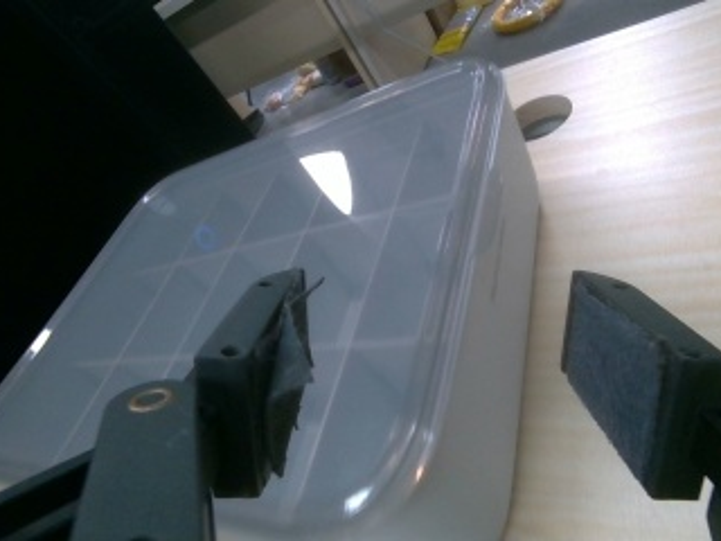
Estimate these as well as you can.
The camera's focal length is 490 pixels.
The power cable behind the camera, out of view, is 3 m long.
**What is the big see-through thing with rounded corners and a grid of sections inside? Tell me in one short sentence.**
It is a plastic storage box with compartments.

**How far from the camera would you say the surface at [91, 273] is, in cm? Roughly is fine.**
38 cm

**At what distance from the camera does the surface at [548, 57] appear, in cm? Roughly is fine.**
37 cm

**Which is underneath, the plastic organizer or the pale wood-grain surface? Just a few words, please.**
The pale wood-grain surface

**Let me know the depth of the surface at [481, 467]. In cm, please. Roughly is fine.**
16 cm

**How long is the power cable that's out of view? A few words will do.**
3 m long

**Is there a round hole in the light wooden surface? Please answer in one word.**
Yes

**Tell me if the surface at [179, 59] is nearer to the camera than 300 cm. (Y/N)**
Y

